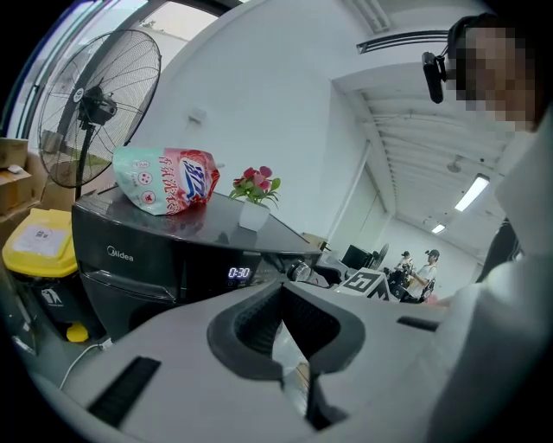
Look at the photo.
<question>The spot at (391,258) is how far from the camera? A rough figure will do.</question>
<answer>136 inches</answer>
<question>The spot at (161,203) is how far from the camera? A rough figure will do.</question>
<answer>7 inches</answer>
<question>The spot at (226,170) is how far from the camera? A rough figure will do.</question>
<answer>34 inches</answer>
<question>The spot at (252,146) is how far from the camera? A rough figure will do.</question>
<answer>35 inches</answer>
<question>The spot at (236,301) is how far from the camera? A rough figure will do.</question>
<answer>3 inches</answer>
